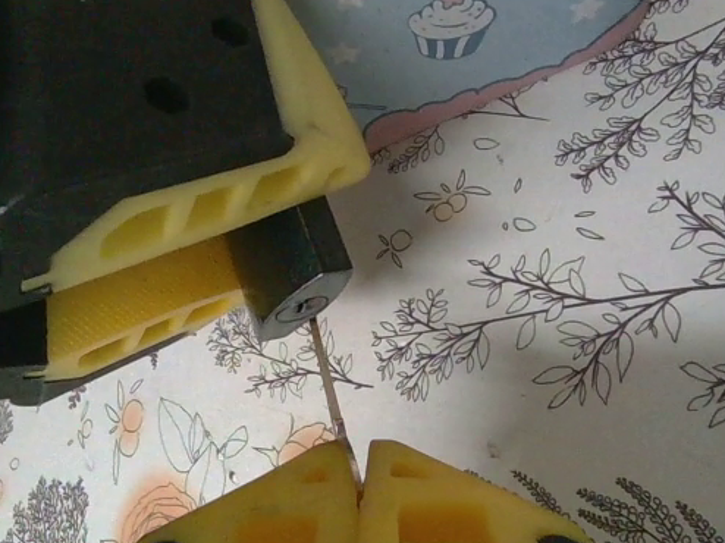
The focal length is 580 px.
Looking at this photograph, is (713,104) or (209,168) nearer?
(209,168)

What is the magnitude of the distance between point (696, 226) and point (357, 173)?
64 mm

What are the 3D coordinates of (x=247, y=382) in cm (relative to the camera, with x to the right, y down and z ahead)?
(-3.2, 3.0, 15.8)

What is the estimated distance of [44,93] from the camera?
61 mm

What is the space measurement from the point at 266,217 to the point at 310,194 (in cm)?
1.1

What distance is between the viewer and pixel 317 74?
0.306ft

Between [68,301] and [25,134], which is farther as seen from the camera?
[68,301]

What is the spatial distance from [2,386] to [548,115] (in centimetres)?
12.3

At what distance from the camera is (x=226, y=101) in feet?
0.25

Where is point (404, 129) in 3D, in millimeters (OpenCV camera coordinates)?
(10, -35, 143)

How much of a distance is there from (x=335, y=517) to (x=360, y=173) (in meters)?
0.06

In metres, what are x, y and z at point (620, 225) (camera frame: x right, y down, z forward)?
(0.051, -0.009, 0.114)

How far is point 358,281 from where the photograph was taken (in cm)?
14.6

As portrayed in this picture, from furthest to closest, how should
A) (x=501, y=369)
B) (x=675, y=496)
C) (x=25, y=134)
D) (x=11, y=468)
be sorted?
(x=11, y=468) → (x=501, y=369) → (x=675, y=496) → (x=25, y=134)

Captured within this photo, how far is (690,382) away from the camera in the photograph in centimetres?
10.0

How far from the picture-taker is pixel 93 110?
0.209 feet

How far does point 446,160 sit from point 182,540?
0.10 m

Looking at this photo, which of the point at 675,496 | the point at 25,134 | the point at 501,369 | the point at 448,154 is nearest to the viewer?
the point at 25,134

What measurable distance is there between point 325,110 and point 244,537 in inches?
2.44

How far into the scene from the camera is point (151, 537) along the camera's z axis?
0.07m

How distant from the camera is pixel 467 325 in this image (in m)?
0.13

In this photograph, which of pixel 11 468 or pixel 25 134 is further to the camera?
pixel 11 468

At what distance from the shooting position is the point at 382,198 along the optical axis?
15.0 centimetres
